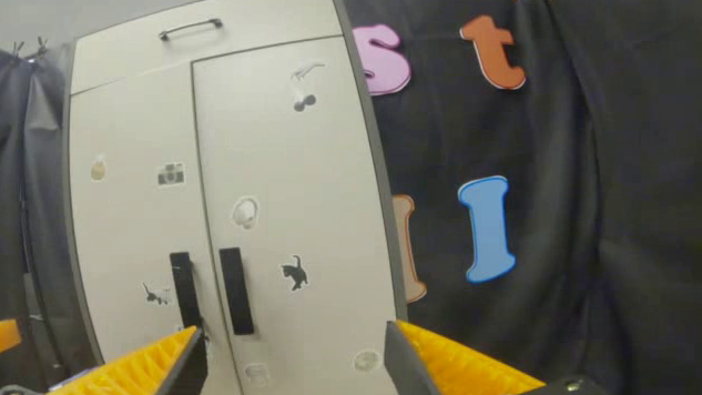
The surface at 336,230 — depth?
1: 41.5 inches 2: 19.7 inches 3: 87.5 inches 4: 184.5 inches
2
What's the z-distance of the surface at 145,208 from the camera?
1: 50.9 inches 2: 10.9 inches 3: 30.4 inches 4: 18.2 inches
4
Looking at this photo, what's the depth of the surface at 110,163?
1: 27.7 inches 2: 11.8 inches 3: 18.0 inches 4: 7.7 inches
3
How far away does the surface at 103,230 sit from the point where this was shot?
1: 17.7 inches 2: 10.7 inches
1
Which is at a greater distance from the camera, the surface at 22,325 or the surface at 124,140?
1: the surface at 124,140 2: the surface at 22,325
2
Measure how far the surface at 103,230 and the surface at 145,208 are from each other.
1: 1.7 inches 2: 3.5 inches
2
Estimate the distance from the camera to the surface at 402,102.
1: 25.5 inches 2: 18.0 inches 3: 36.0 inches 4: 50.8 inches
3
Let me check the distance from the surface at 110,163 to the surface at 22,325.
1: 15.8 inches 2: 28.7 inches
2
